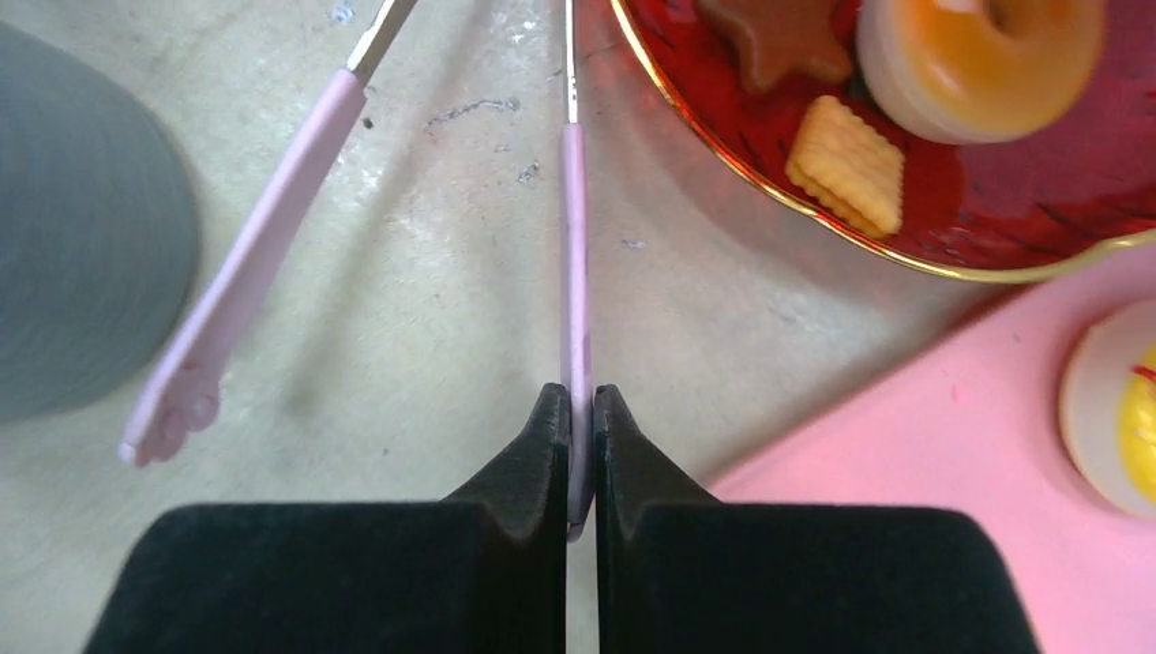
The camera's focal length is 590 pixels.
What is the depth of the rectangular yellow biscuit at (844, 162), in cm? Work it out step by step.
Real size ≈ 3.5 cm
Edges: (798, 128), (901, 206)
Size in the image = √((901 − 798)² + (206 − 128)²) = 129 px
Distance = focal length × real size ÷ size in the image = 590 × 3.5 ÷ 129 = 16.0 cm
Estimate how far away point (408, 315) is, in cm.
17.3
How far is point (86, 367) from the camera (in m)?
0.144
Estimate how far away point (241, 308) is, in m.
0.145
